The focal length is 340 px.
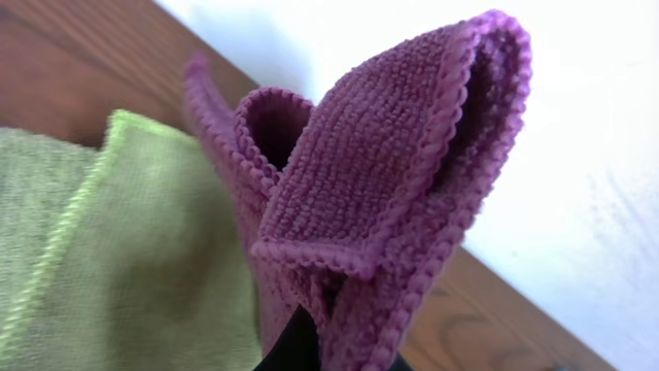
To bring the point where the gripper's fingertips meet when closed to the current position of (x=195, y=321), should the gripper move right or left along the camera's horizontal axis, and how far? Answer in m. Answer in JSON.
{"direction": "left", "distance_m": 0.078}

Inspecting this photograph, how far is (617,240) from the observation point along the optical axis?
376 millimetres

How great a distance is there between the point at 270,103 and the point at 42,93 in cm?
14.1

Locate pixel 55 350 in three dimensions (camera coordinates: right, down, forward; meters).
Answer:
(-0.125, 0.074, 0.150)

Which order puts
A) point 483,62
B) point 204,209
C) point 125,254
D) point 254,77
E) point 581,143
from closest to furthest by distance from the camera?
point 483,62 < point 125,254 < point 204,209 < point 254,77 < point 581,143

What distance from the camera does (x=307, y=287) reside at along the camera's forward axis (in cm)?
7.6

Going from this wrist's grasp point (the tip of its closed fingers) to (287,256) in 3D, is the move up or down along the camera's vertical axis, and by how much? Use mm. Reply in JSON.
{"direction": "up", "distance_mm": 19}

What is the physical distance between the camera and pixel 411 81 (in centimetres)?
7.2

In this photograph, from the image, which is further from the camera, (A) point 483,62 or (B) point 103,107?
(B) point 103,107

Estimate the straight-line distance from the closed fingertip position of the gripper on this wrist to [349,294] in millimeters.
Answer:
30

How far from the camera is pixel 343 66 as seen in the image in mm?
275

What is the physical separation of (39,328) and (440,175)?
185 mm

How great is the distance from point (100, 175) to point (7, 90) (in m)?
0.067

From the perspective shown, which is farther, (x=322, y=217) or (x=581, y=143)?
(x=581, y=143)

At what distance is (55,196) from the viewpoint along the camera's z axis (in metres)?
0.165

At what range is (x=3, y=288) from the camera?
146 millimetres

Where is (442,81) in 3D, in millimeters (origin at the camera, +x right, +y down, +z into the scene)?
(21, -20, 64)

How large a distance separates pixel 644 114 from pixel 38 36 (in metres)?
0.427

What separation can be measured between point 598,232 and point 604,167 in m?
0.102

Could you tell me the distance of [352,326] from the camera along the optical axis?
63 millimetres

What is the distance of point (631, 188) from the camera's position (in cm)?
32.1

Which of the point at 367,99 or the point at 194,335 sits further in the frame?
the point at 194,335

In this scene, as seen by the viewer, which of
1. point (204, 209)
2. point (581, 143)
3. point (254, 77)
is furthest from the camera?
point (581, 143)

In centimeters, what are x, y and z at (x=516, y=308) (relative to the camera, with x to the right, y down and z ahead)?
(25.2, 16.7, 45.4)

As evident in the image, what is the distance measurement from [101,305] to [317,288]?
0.496 feet

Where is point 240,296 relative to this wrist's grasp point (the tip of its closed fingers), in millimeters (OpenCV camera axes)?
(-56, 35, 113)

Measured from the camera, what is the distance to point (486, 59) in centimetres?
6.6
